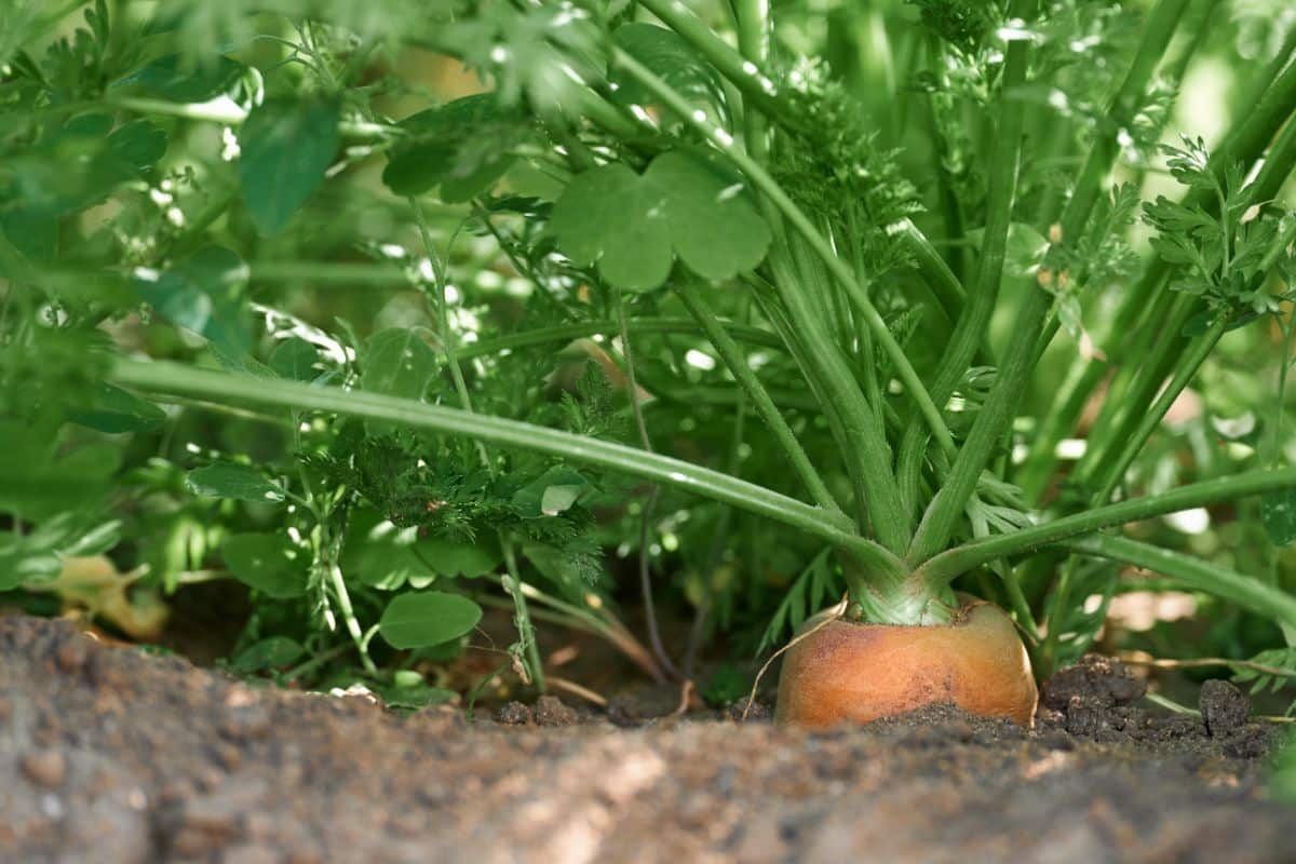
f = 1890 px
longest dimension the brown twig @ 791,643
Give it in inches.
=> 1.0 inches.
What would the clover leaf @ 659,220 measure tip to tip? Give it in inches.
=> 1.3 inches.
Longest visible extent of the rounded leaf @ 428,618? Give it in inches.
=> 0.7 inches.
